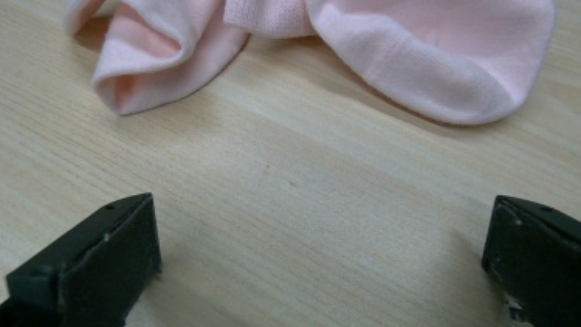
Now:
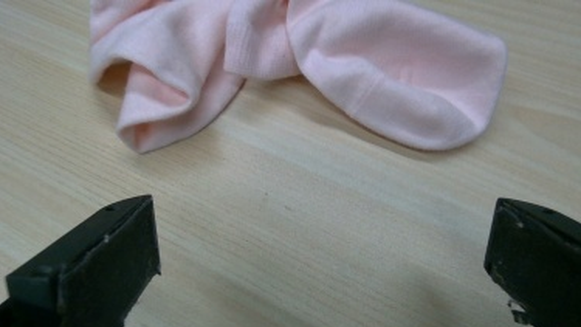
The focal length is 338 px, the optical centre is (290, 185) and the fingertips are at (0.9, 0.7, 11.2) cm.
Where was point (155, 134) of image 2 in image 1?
[140, 92]
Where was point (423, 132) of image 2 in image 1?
[453, 103]
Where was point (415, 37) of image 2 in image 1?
out of view
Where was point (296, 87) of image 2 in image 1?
[306, 51]
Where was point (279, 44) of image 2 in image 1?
out of view
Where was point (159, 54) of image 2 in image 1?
out of view
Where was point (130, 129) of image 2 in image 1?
[110, 83]
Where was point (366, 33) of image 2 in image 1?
out of view
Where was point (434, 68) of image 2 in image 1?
[467, 32]
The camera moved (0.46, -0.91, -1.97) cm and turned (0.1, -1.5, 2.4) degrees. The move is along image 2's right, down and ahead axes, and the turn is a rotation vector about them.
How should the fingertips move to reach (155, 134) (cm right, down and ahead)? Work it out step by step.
In image 1: (140, 92)
Lens distortion: small
Corrected for the turn = (140, 92) rotated by (-0.1, 1.5, -2.4) degrees = (147, 100)
Parallax in y = 100 - 134 = -34 px
Pixels from centre = 100 - 185 = -85 px
Depth = (focal length * move down - pixels from centre * move ahead) / parallax = (338 * (-0.91) - (-85) * (-1.97)) / (-34) = (-307.58 - 167.45) / (-34) = -475.03 / (-34) = 14.0 cm
Right of the camera = (x - centre x) * depth / focal length = (155 - 290) * 14.0 / 338 = -5.6 cm
Down from the camera = (y - centre y) * depth / focal length = (134 - 185) * 14.0 / 338 = -2.1 cm
From the fingertips = (right, down, depth) - fingertips = (-5.6, -2.1, 14.0) - (0.9, 0.7, 11.2) = (-6.5, -2.8, 2.8) cm
Between the fingers? no
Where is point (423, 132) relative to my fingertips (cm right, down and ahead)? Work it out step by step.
In image 1: (453, 103)
Lens distortion: small
Corrected for the turn = (453, 103) rotated by (-0.1, 1.5, -2.4) degrees = (460, 96)
Parallax in x = 460 - 423 = 37 px
Pixels from centre = 460 - 290 = 170 px
Depth = (focal length * move right - pixels from centre * move ahead) / parallax = (338 * 0.46 - 170 * (-1.97)) / 37 = (155.48 - (-334.9)) / 37 = 490.38 / 37 = 13.3 cm
Right of the camera = (x - centre x) * depth / focal length = (423 - 290) * 13.3 / 338 = 5.2 cm
Down from the camera = (y - centre y) * depth / focal length = (132 - 185) * 13.3 / 338 = -2.1 cm
From the fingertips = (right, down, depth) - fingertips = (5.2, -2.1, 13.3) - (0.9, 0.7, 11.2) = (4.3, -2.8, 2.1) cm
Between the fingers? no
